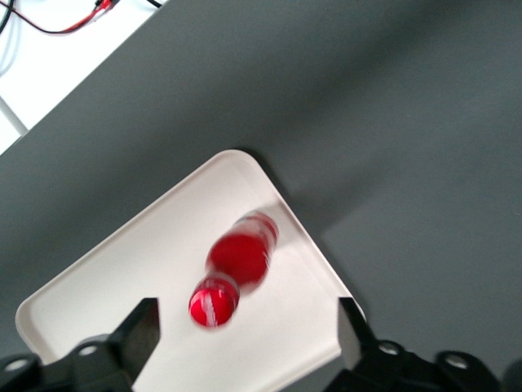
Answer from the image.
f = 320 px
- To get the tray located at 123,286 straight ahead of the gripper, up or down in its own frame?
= down
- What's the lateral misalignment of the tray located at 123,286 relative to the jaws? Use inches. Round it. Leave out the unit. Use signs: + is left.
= 6
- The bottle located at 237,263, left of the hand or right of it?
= left
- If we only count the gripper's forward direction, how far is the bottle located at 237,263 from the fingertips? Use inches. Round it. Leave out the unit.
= 3
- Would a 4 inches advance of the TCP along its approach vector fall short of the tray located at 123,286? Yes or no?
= Yes.
